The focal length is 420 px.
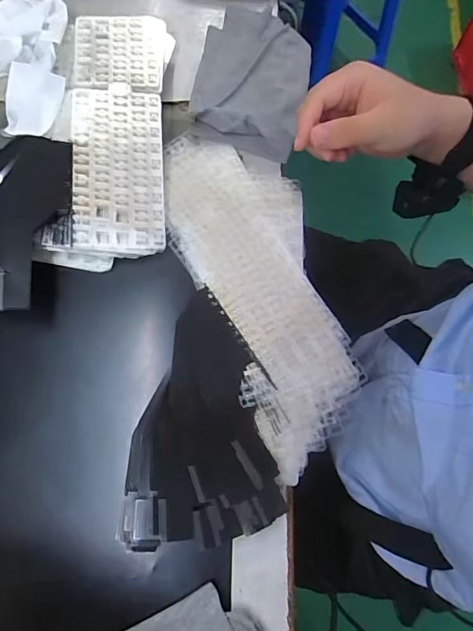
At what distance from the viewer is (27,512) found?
0.330 meters

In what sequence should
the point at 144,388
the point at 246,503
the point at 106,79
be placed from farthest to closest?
the point at 106,79, the point at 144,388, the point at 246,503

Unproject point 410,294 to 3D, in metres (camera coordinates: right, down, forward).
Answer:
(0.239, -0.029, 0.571)

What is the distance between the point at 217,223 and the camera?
1.230 feet

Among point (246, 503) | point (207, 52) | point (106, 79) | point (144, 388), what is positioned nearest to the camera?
point (246, 503)

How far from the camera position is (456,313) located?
0.414m

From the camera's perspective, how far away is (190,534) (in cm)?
30.3

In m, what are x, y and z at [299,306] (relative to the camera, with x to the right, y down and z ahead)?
(0.054, -0.008, 0.354)

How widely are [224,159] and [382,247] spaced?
35.7cm

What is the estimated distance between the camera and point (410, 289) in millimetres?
579

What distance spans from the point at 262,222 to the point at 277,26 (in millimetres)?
238

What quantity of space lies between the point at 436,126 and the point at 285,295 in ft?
0.614

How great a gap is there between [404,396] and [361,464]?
95 mm

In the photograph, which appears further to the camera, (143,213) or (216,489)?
(216,489)

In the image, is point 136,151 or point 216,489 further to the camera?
point 216,489

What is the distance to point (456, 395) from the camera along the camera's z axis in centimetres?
37.0

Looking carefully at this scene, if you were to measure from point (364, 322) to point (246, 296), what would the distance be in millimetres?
262

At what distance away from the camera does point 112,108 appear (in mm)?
381

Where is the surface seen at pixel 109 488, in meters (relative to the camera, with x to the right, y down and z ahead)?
(-0.101, 0.137, 0.329)

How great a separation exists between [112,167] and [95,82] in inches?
3.57

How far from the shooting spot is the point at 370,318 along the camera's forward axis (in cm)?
55.8

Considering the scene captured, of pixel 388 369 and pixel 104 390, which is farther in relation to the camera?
pixel 388 369

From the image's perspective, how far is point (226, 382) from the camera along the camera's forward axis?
508 millimetres
